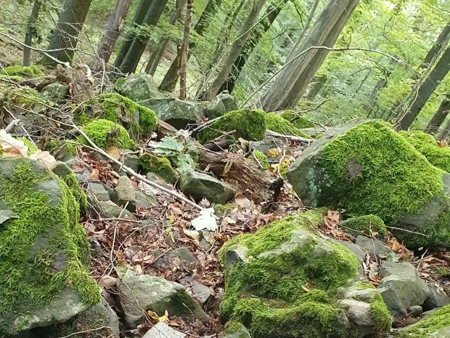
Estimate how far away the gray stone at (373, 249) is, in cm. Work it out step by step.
Edges: (356, 236), (397, 260)
Actual size: about 47.5 cm
Size in pixels = sqrt((397 - 356)^2 + (260 - 236)^2) = 48 px
Focal length: about 370 px
Depth = focal length * actual size / size in pixels = 370 * 47.5 / 48 = 366.1 cm
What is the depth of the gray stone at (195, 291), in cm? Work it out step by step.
Edges: (181, 278), (207, 300)
Actual size: about 28.4 cm
Size in pixels = sqrt((207 - 181)^2 + (300 - 278)^2) = 34 px
Depth = focal length * actual size / size in pixels = 370 * 28.4 / 34 = 309.1 cm
